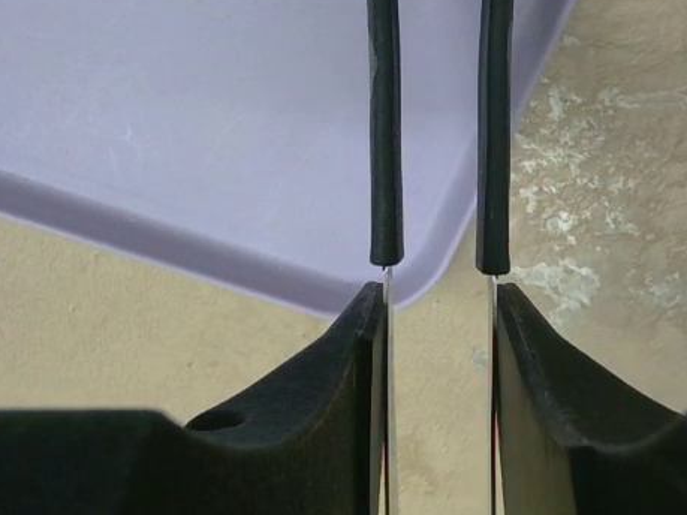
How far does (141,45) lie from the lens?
0.189 m

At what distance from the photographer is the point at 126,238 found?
0.217 m

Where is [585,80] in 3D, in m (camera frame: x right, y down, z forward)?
(0.071, -0.052, 0.181)

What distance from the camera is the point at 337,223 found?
0.689 ft

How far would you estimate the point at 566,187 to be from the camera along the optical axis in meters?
0.199

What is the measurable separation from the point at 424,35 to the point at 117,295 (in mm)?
136

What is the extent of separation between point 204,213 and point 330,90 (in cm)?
5.7

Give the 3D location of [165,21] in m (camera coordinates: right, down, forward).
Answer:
(-0.048, -0.065, 0.185)

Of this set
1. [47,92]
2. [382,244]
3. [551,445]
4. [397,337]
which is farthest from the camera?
[397,337]

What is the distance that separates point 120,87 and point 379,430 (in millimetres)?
134

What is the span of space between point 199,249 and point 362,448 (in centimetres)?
14.1

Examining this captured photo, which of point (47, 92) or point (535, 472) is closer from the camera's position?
point (535, 472)

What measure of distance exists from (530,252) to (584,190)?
27 mm

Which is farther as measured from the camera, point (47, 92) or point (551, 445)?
point (47, 92)

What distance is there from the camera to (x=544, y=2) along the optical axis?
16.8 cm

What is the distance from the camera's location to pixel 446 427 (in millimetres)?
252

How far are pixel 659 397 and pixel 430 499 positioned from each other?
103 millimetres

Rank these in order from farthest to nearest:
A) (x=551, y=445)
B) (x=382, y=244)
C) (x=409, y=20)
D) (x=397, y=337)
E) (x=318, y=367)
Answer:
1. (x=397, y=337)
2. (x=409, y=20)
3. (x=382, y=244)
4. (x=318, y=367)
5. (x=551, y=445)

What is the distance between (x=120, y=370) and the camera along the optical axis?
0.252m

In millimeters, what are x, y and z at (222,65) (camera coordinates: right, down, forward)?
(-33, -54, 189)

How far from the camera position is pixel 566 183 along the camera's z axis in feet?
0.649

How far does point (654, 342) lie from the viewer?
8.82 inches
